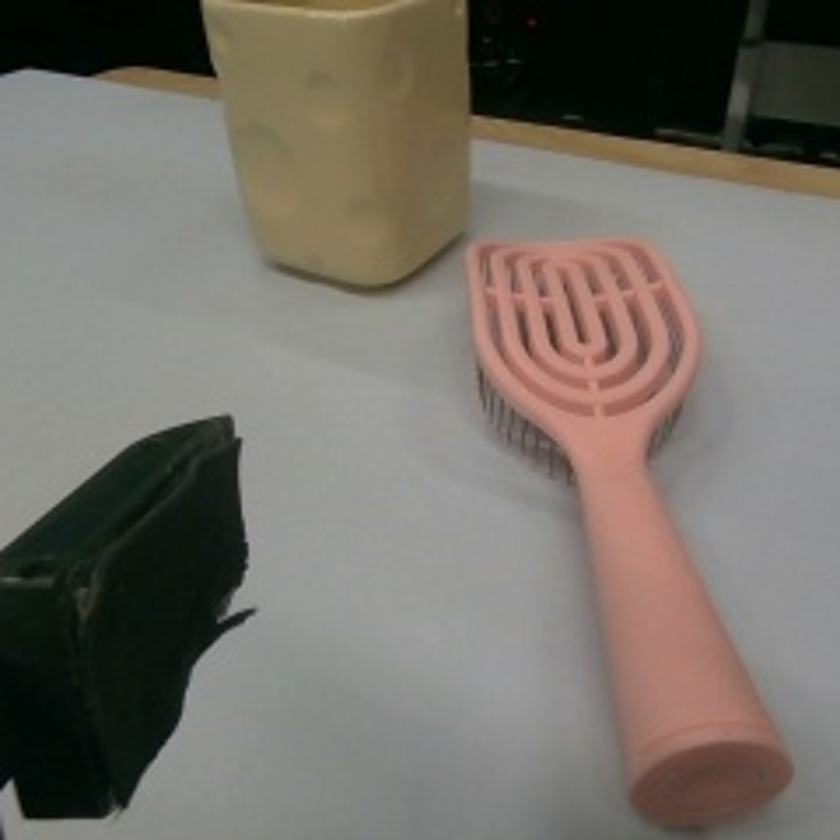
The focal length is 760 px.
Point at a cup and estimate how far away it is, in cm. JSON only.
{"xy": [344, 75], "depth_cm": 26.6}
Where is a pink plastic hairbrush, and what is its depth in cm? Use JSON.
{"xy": [582, 316], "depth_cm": 25.5}
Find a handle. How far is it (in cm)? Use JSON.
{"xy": [705, 750], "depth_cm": 13.5}
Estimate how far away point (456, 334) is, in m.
0.303
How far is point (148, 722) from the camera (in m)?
0.072
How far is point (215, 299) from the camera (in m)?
0.328
